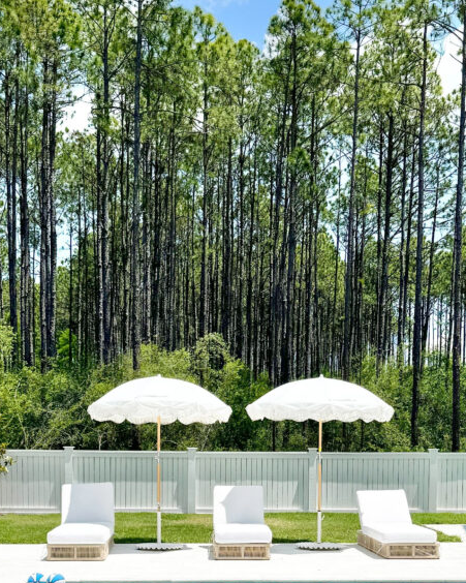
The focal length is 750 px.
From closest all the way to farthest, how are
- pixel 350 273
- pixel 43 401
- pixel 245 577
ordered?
pixel 245 577, pixel 43 401, pixel 350 273

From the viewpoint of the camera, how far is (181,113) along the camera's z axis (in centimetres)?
2238

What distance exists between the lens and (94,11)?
18915mm

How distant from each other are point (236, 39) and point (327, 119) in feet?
11.6

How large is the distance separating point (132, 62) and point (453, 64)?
9.89m

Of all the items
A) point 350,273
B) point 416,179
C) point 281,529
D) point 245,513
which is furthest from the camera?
point 416,179

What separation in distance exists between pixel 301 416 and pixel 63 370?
1133 centimetres

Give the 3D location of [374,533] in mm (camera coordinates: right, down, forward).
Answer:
(1914, 3270, 9913)

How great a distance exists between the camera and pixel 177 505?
13461mm

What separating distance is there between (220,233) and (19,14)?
10540mm

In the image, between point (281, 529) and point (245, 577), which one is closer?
point (245, 577)

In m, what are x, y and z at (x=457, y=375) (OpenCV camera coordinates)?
(5.33, 2.01, 17.80)

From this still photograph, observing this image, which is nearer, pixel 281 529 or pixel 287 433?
pixel 281 529

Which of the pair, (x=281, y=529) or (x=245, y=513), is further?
(x=281, y=529)

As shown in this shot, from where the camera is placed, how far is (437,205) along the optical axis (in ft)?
87.1

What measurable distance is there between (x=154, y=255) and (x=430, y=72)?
9.86m

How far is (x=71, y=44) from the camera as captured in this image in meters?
19.5

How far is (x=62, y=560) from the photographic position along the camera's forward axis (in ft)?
30.3

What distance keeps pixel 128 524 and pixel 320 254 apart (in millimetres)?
23627

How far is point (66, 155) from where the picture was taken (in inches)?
1018

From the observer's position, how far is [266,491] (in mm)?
13460

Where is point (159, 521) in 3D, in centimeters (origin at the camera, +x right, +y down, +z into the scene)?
(-102, 318, 1020)

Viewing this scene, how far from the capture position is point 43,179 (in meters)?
20.6
